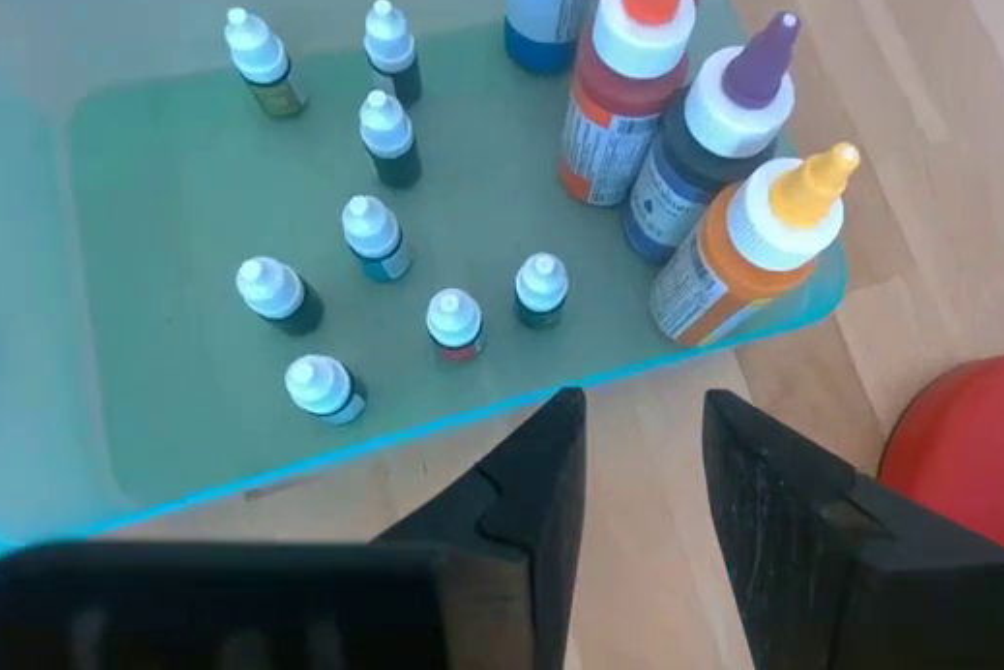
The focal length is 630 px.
the small dark food coloring bottle at (279,295) camera distance: 20 cm
